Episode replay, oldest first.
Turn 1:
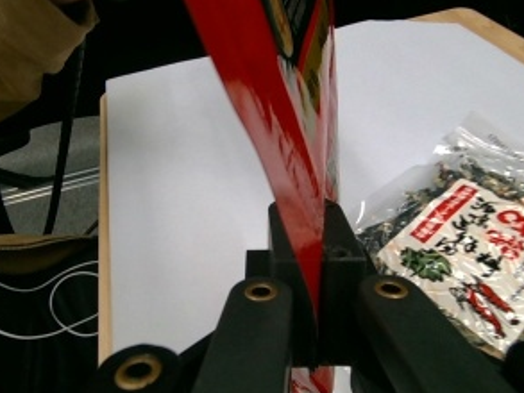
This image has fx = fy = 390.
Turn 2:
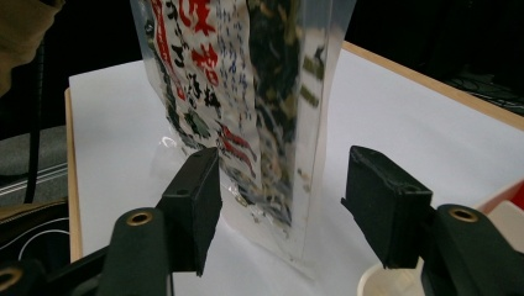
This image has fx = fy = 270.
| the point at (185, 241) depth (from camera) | 7 cm |
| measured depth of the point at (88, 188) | 29 cm |
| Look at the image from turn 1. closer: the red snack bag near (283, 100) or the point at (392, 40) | the red snack bag near (283, 100) |
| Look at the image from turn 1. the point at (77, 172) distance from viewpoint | 145 cm |
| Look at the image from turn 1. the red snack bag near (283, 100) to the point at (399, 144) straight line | 35 cm |
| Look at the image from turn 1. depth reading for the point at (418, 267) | 27 cm |
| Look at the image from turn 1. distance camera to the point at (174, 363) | 6 cm |
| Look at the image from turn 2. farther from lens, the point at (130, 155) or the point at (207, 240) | the point at (130, 155) |
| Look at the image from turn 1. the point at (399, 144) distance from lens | 39 cm |
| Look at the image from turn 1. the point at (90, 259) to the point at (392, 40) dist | 49 cm |
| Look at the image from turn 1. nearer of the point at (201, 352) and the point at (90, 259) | the point at (201, 352) |
